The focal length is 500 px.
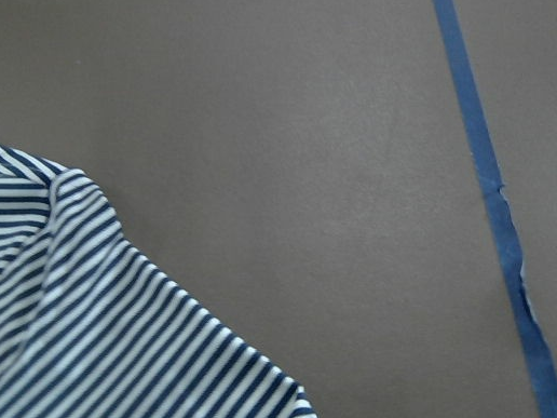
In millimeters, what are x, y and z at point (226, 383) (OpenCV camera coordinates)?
(-20, 65, 185)

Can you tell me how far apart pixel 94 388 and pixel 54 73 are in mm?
171

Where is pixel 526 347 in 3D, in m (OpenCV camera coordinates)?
(0.095, 0.053, 0.197)

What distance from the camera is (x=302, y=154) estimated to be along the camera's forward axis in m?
0.238

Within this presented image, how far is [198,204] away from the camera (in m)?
0.230

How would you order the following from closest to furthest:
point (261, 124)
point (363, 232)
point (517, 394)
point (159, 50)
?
1. point (517, 394)
2. point (363, 232)
3. point (261, 124)
4. point (159, 50)

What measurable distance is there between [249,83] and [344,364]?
14.5 cm

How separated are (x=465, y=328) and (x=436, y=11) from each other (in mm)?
168

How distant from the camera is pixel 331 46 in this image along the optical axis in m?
0.264

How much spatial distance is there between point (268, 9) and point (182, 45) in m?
0.052

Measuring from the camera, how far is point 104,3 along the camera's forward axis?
0.287 metres

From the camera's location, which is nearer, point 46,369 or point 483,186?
point 46,369

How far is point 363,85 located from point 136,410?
18.0cm

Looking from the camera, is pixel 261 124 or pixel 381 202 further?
pixel 261 124

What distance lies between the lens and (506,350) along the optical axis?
0.645 ft

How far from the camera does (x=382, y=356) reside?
0.198 metres

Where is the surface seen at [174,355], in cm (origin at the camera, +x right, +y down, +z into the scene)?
(-4.0, 5.7, 19.1)

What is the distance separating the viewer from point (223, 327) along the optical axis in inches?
7.58

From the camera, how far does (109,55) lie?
0.887 feet

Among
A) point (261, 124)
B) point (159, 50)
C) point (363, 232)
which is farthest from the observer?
point (159, 50)

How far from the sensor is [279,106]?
25.0cm

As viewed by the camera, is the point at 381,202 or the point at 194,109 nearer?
the point at 381,202

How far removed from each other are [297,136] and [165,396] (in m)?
0.130
